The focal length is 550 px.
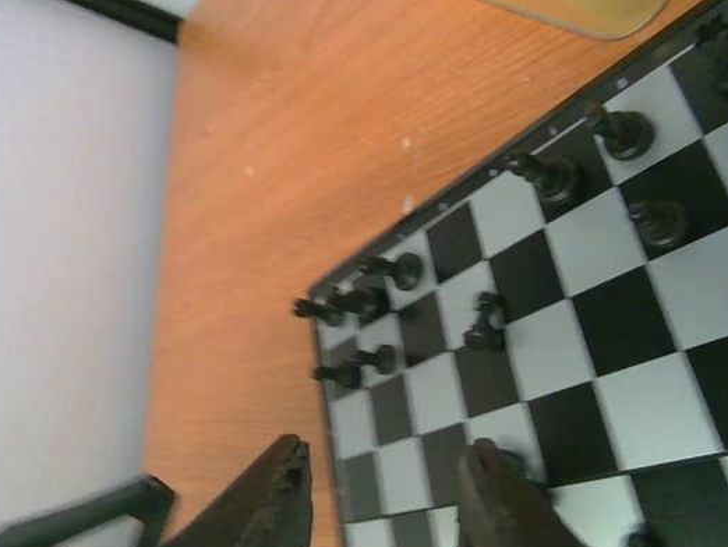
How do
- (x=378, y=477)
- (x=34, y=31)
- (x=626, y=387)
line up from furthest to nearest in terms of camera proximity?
(x=34, y=31) → (x=378, y=477) → (x=626, y=387)

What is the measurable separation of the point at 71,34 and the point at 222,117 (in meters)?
0.30

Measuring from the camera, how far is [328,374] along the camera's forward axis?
11.65 inches

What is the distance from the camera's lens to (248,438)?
0.42 meters

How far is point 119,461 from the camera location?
2.043 feet

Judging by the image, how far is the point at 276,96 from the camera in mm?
463

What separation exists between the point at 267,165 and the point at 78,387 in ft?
1.17

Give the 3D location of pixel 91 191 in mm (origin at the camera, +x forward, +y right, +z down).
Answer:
(668, -330, -99)

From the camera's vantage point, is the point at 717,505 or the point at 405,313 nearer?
the point at 717,505

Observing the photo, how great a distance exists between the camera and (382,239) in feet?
0.98

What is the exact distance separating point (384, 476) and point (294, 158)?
252 millimetres

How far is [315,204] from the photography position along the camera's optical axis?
389 mm

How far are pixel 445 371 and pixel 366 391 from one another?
0.06 m

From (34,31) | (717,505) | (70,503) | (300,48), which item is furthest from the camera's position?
(34,31)

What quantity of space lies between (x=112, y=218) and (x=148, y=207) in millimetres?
48

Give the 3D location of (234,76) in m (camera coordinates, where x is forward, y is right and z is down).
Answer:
(0.547, -0.128, -0.196)

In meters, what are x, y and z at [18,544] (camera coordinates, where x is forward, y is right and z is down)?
(0.193, -0.121, 0.095)

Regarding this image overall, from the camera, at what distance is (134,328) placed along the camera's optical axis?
26.12 inches

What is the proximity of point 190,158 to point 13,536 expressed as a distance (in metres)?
0.47

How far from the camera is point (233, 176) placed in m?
0.51

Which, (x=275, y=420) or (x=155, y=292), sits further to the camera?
(x=155, y=292)

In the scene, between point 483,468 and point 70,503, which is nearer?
point 483,468

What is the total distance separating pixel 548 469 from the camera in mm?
200
